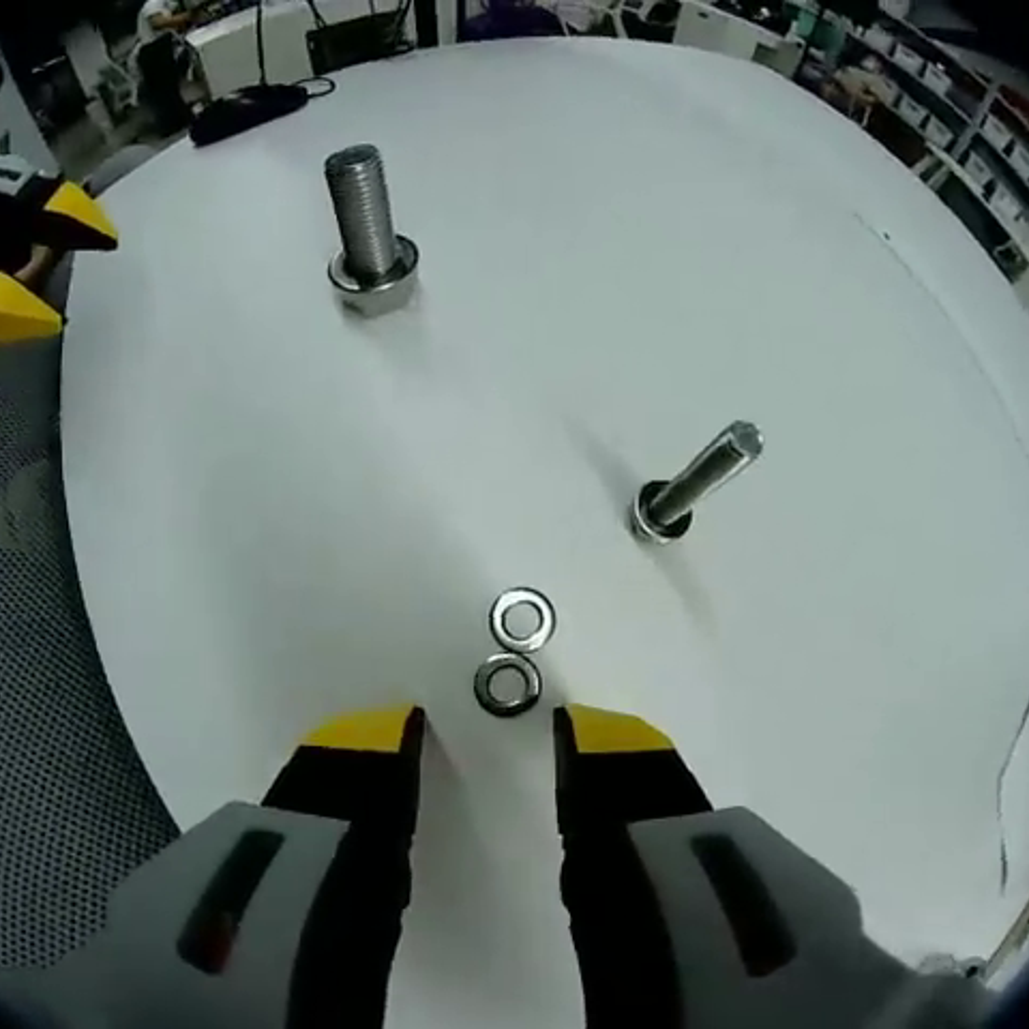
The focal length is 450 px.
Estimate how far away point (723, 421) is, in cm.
15.2
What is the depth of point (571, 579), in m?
0.14
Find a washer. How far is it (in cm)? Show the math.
Position in the image: (522, 644)
Edges: (489, 620), (554, 620)
Span in pixels = 554 - 489 = 65 px
Actual span: about 2.0 cm
Depth = focal length * actual span / span in pixels = 450 * 2.0 / 65 = 13.8 cm
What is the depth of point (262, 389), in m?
0.16
